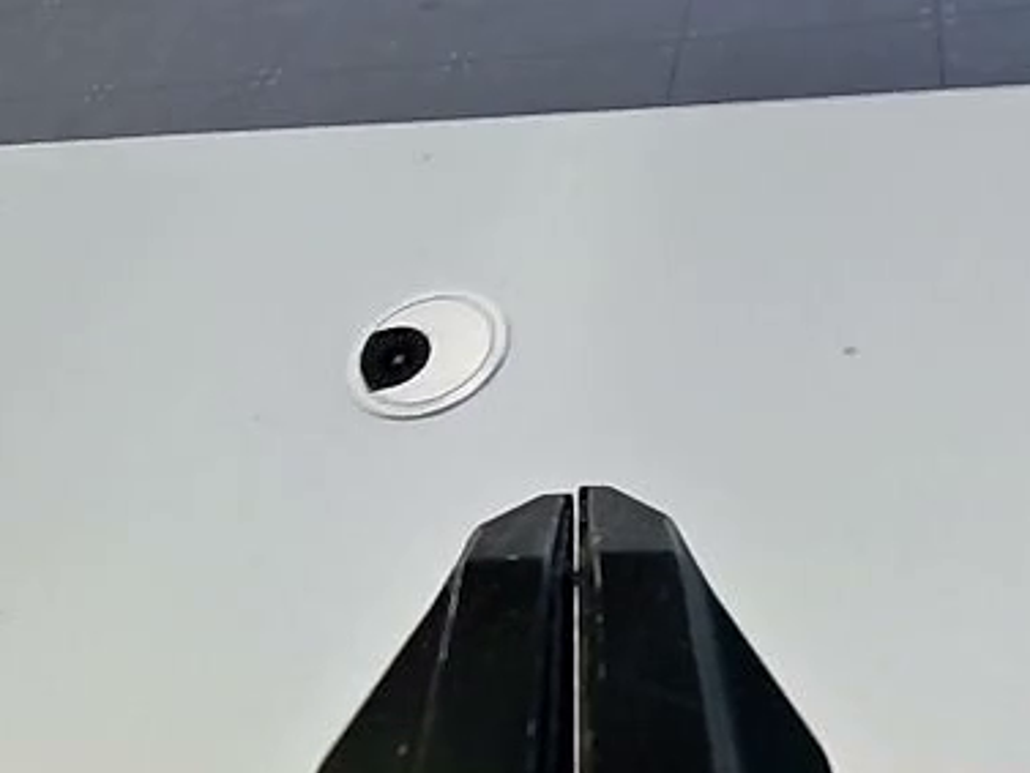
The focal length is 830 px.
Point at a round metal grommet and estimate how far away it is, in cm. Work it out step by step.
Position in the image: (441, 345)
Opposite edges: (352, 393), (502, 318)
Span in pixels = √((502 − 352)² + (393 − 318)²) = 168 px
True span ≈ 5.9 cm
Depth = focal length × true span ÷ span in pixels = 830 × 5.9 ÷ 168 = 29.1 cm
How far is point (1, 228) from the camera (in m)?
0.404
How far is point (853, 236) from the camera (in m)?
0.285
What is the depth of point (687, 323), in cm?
27.8
